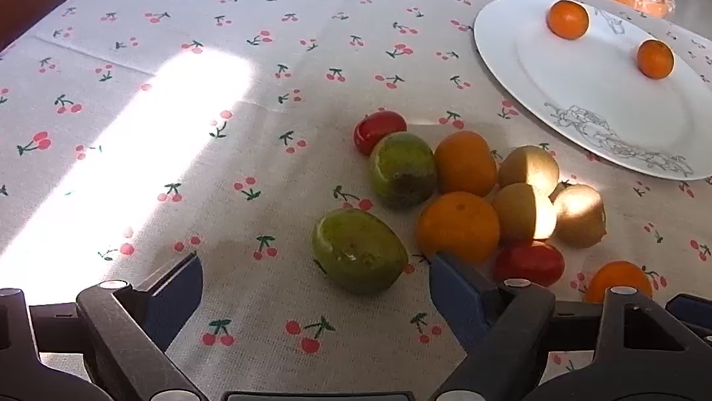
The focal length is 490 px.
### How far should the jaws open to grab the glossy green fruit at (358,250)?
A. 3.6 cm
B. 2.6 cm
A

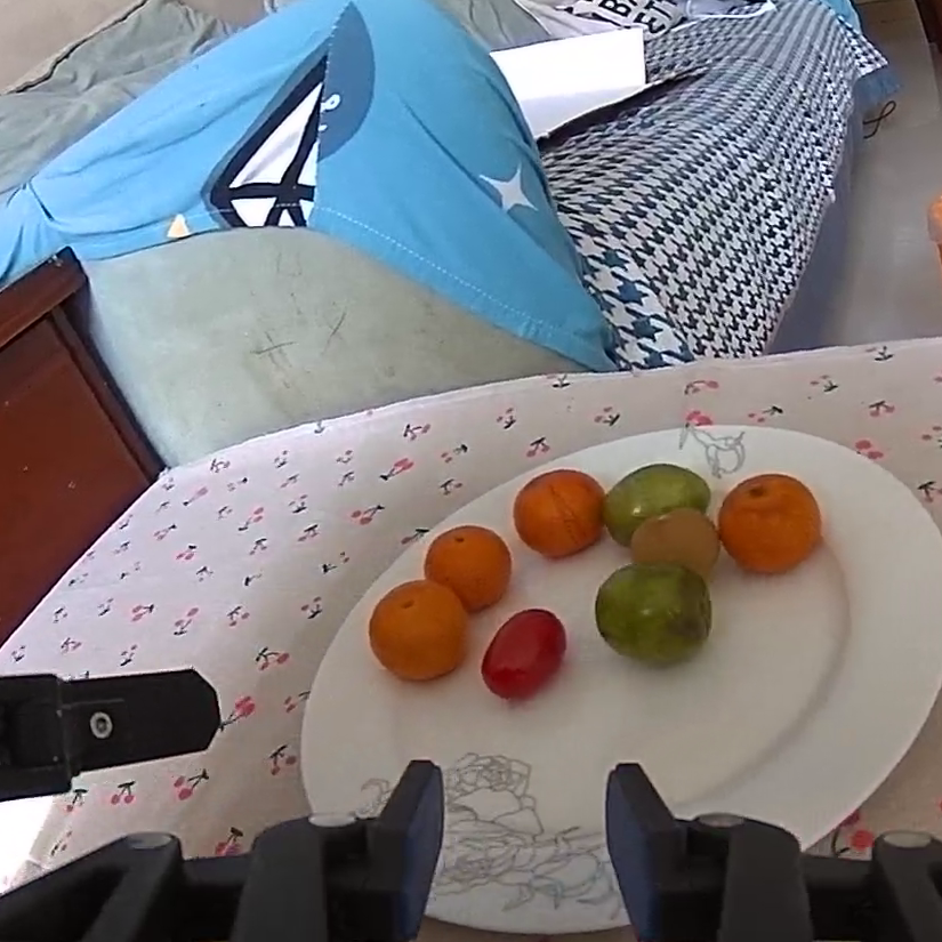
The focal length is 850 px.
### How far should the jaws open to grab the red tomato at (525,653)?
2.9 cm

